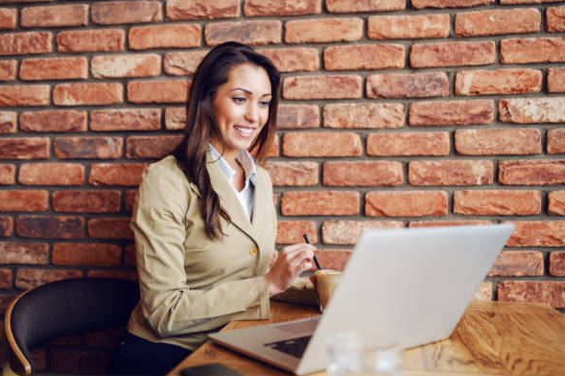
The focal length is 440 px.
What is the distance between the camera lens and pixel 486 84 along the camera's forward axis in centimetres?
144

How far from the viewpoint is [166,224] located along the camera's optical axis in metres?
1.19

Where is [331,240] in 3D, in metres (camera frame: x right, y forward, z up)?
(0.17, 1.51, -0.18)

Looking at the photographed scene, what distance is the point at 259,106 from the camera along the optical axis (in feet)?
4.65

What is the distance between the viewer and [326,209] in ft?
4.97

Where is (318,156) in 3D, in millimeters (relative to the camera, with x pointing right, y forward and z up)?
(125, 1517, 106)

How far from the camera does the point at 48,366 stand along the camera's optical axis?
162 cm

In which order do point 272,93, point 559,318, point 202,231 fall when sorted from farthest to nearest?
point 272,93 → point 202,231 → point 559,318

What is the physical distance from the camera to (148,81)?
158cm

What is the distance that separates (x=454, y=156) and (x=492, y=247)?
762mm

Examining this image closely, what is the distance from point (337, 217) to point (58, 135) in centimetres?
105

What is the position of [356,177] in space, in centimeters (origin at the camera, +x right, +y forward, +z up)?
(25, 150, 3)

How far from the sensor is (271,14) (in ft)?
5.01

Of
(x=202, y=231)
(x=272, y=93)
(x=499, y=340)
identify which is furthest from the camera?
(x=272, y=93)

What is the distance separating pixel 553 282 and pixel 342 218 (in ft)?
2.28

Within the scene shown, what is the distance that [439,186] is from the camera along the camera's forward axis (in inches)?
57.7

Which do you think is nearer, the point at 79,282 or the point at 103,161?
the point at 79,282

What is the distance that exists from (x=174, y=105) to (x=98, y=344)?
35.4 inches

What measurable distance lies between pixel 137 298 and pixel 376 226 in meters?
0.82

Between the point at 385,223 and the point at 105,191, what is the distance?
987 mm

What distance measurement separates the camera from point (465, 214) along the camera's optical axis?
146cm

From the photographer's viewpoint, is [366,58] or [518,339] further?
[366,58]
